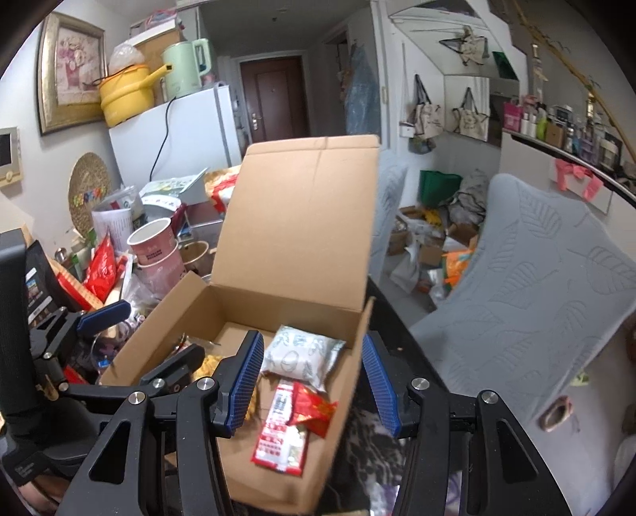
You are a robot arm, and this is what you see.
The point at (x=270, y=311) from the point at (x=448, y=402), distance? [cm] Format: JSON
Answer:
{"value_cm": 30}
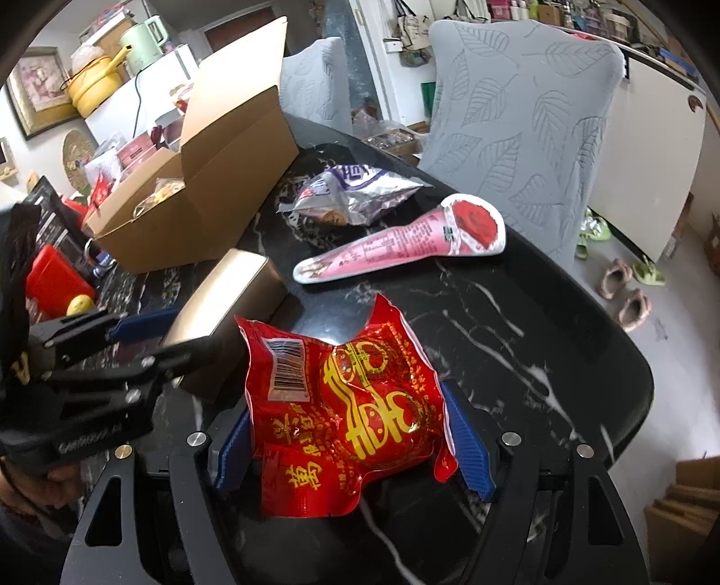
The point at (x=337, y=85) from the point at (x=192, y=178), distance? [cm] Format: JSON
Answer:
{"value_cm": 52}
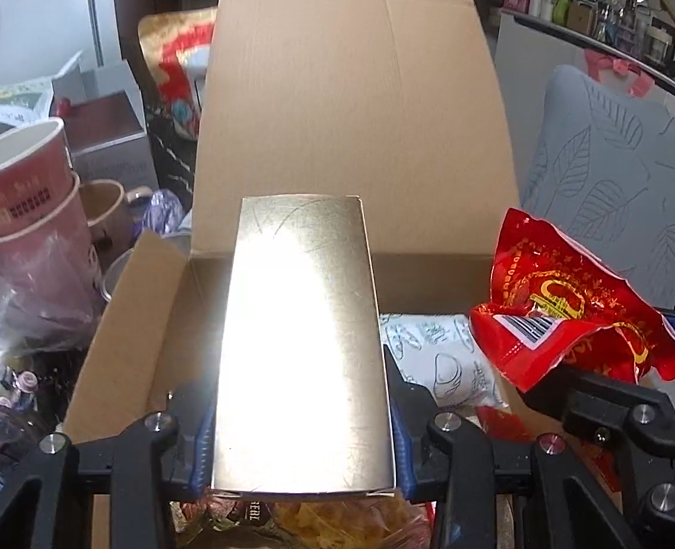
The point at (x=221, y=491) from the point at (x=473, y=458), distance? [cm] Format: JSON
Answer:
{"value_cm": 6}
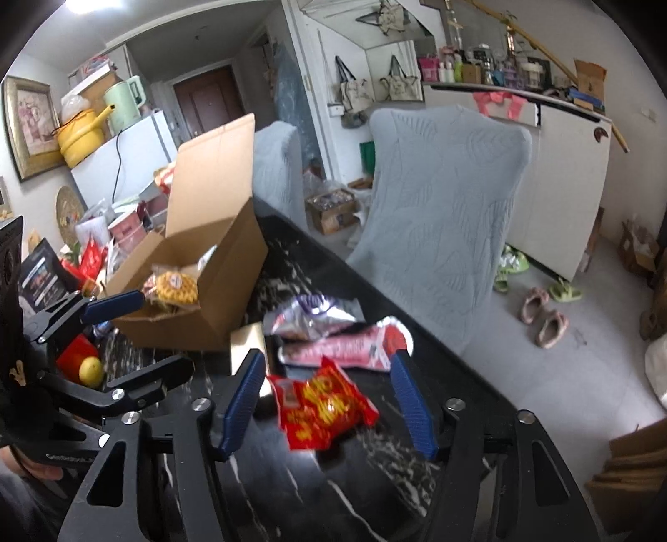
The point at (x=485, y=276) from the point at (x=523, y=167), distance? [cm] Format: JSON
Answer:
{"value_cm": 25}
